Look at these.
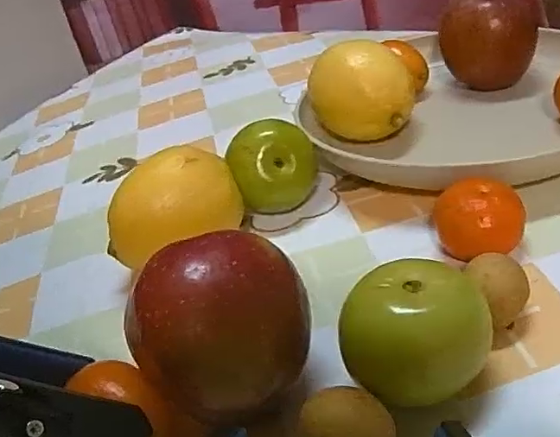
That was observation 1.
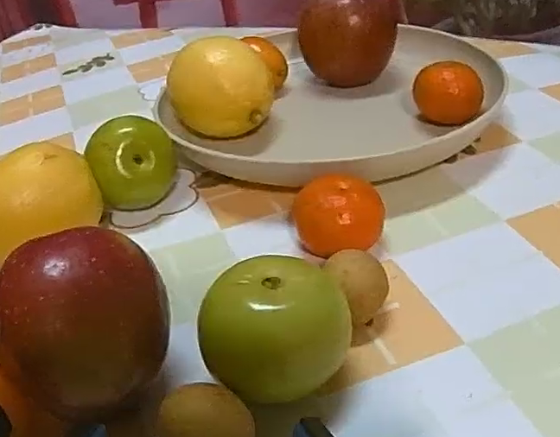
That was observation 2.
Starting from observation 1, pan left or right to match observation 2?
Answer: right
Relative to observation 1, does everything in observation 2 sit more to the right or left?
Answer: left
